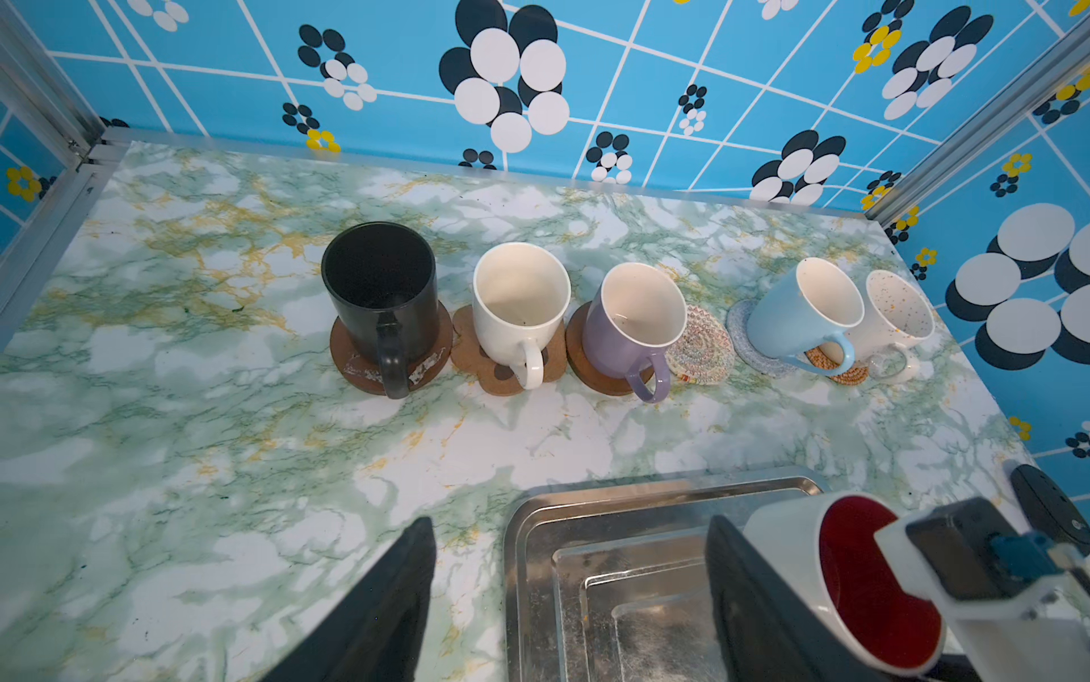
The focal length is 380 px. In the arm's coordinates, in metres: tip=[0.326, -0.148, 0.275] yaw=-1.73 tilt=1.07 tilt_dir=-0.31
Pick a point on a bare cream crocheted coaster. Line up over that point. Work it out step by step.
Bare cream crocheted coaster: pixel (699, 349)
Spot straight below the gripper: (477, 573)
Gap right in the picture ~ 0.238 m
Gap up in the picture ~ 0.216 m
Picture right, in the arm's axes = (cos(yaw), sin(yaw)) = (cos(-1.73), sin(-1.73)) = (-0.159, -0.987)
Picture up, in the arm's axes = (-sin(yaw), cos(yaw)) = (0.987, -0.159)
Move = gap right * picture right + gap up * picture up = 0.238 * (-0.159, -0.987) + 0.216 * (0.987, -0.159) = (0.175, -0.269) m
Target = tip + move = (0.326, -0.148) + (0.175, -0.269) = (0.501, -0.417) m
Distance to move = sqrt(0.175**2 + (-0.269)**2) = 0.321 m
Lined up to begin with (within 0.02 m)? 0.321 >= 0.02, so no
